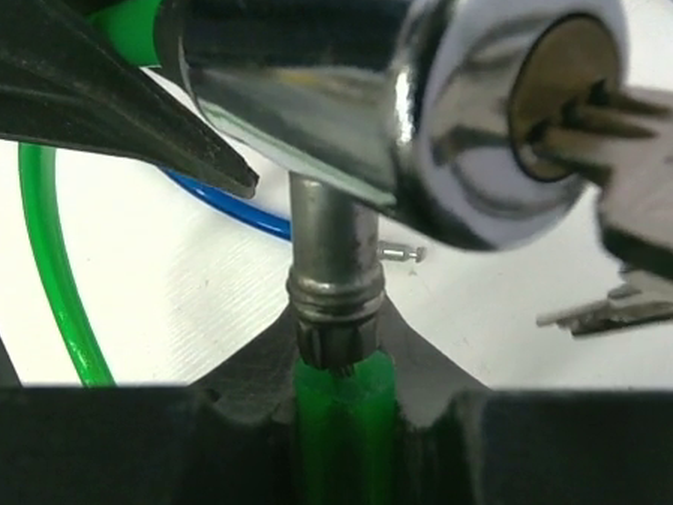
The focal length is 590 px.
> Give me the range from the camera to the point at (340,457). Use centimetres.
approx. 7.5 centimetres
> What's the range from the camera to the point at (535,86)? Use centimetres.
approx. 6.0 centimetres
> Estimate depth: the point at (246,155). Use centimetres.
approx. 37.4 centimetres
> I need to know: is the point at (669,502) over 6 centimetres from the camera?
no
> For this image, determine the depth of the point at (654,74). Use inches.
approx. 13.3 inches
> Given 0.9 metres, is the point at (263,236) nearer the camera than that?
yes
